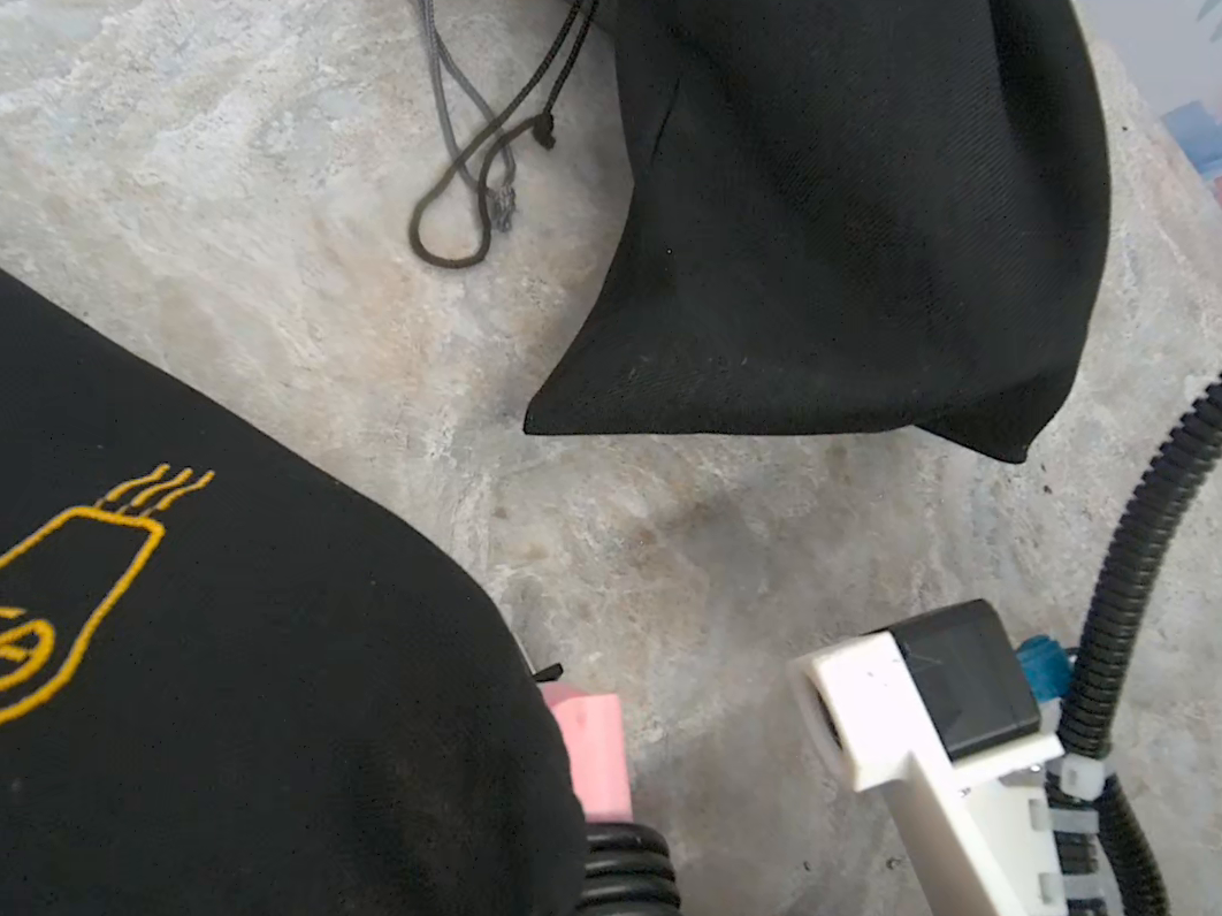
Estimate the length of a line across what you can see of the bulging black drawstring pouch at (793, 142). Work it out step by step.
Real size ≈ 15.0 cm
Edges: (620, 105), (1108, 211)
Apparent size = √((1108 - 620)² + (211 - 105)²) = 499 px
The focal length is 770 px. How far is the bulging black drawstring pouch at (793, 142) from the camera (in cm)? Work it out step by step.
Depth = focal length × real size / apparent size = 770 × 15.0 / 499 = 23.1 cm
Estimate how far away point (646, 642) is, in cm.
25.8
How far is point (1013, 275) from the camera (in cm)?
21.5
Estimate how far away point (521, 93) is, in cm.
30.7
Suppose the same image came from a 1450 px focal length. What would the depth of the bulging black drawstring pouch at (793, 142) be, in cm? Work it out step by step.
Depth = focal length × real size / apparent size = 1450 × 15.0 / 499 = 43.6 cm
